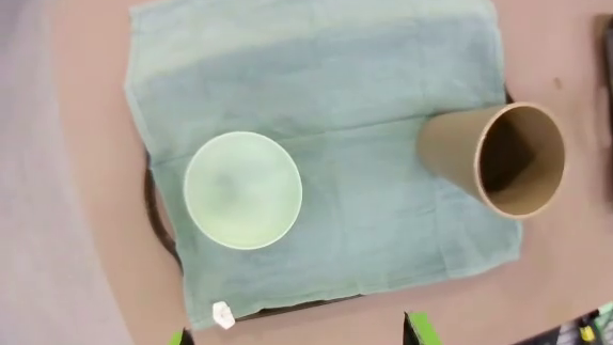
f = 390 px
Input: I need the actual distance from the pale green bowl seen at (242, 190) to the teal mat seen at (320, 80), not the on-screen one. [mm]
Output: ~142 millimetres
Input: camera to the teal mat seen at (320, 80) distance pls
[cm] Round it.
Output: ~39 centimetres
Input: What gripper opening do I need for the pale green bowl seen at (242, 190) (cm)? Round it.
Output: ~12 centimetres
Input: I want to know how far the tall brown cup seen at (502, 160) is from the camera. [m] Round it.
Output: ~0.36 metres
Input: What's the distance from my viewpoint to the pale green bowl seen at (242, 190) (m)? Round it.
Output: ~0.41 metres
